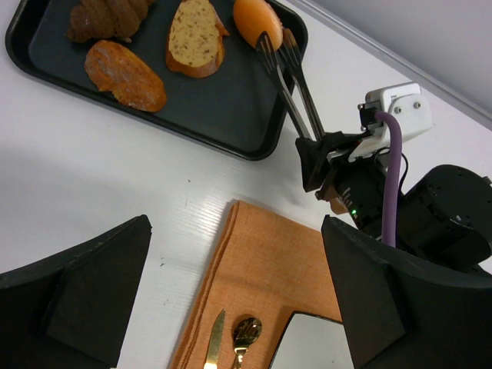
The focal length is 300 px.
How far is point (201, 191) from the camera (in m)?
0.41
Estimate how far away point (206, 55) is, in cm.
40.2
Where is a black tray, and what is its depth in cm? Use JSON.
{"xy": [231, 111], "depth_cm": 43.6}
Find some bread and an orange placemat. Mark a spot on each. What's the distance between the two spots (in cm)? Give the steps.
Bread: at (195, 53), depth ≈ 39.9 cm
Orange placemat: at (269, 272), depth ≈ 42.8 cm
Gap across the image ≈ 31.5 cm
Depth gap = 42.8 - 39.9 = 2.9 cm
Distance = √(gap across the image² + depth gap²) = √(31.5² + 2.9²) = 31.6 cm
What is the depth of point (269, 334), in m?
0.43
